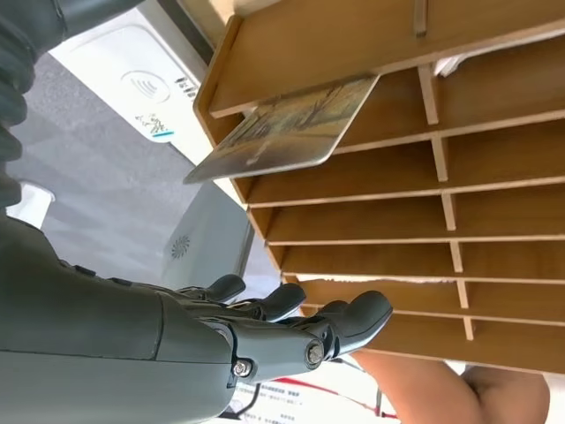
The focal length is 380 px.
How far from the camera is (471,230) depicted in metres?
0.156

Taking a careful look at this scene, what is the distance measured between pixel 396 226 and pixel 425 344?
8.5 centimetres

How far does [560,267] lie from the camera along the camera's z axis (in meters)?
0.157

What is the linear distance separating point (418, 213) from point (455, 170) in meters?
0.032

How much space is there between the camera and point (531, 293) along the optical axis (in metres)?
0.181

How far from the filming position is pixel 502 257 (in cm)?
16.9

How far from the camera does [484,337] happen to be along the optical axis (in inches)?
8.03

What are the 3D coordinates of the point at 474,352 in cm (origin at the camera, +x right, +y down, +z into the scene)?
(10.2, 7.4, 20.2)

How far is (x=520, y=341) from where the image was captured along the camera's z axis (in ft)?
0.642

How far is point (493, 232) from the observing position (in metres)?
0.152

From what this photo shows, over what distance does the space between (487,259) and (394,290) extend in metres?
0.058

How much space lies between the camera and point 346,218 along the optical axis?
0.623 ft

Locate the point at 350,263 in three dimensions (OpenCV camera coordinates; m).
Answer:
(0.036, 0.028, 0.203)

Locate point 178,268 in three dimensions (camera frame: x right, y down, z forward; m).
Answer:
(-0.343, 0.188, 1.244)

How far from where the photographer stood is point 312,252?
21.7 cm
